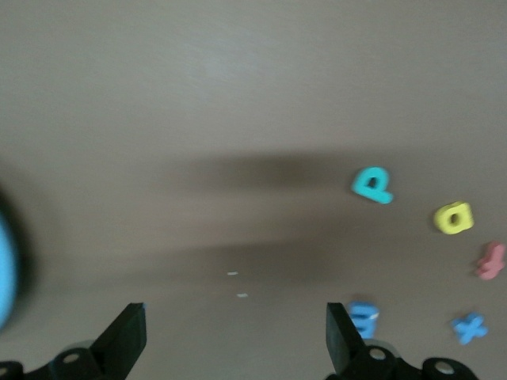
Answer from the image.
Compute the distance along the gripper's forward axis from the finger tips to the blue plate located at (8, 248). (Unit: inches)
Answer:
The blue plate located at (8, 248) is 3.3 in ahead.
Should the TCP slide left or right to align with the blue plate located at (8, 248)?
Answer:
Should be left.
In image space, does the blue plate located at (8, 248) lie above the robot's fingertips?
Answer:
Yes.
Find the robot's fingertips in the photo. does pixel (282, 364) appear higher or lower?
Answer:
Pixel (282, 364) is lower in the photo.
